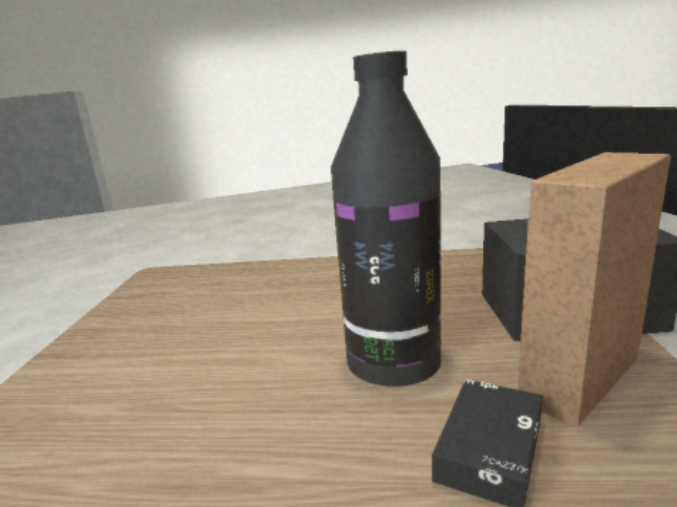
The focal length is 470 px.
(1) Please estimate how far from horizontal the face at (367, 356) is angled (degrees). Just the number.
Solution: 89
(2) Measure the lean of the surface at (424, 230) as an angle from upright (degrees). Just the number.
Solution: 0
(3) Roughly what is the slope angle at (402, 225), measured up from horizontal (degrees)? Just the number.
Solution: 90
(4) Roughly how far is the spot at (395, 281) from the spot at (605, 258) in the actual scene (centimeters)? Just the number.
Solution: 11
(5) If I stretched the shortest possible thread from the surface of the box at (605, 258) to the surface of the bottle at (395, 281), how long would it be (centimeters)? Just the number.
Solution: 5
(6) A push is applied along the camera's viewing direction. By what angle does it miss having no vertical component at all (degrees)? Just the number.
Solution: 19
